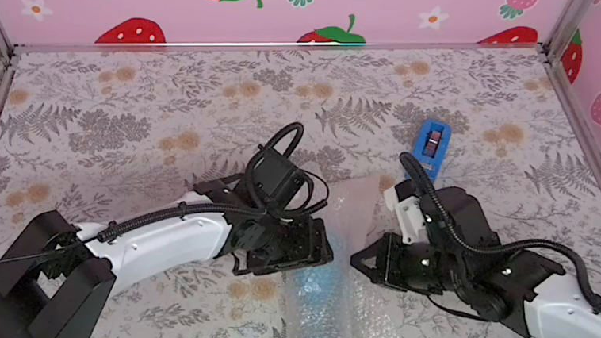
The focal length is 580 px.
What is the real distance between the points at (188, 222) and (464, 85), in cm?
79.4
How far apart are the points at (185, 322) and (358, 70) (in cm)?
61.2
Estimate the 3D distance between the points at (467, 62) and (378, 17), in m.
0.211
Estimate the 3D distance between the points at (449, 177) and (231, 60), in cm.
49.1
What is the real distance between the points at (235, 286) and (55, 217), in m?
0.468
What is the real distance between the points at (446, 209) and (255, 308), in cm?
37.3
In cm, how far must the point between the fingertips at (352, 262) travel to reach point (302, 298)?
9.0
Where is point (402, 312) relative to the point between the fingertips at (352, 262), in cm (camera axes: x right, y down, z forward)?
8.4, 8.8, 4.3
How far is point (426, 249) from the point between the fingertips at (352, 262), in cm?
13.8
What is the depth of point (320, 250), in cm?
78.5
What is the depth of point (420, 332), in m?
0.865
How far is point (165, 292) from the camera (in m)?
0.905
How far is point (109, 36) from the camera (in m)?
1.257
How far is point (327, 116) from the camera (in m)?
1.124
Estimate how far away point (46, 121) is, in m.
1.121
